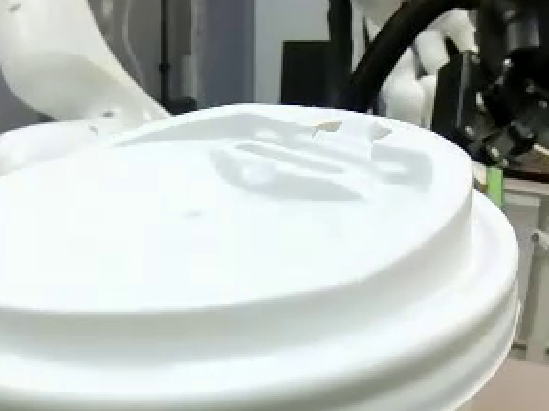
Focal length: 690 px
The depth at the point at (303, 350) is 0.062 m.
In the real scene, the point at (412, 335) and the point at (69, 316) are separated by 0.032 m, point to point.
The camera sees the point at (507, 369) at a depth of 0.745 m.
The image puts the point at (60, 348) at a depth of 0.061 m.
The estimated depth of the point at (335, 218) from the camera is 0.078 m.
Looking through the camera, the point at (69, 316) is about 0.060 m away.
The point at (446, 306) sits 0.069 m from the camera.
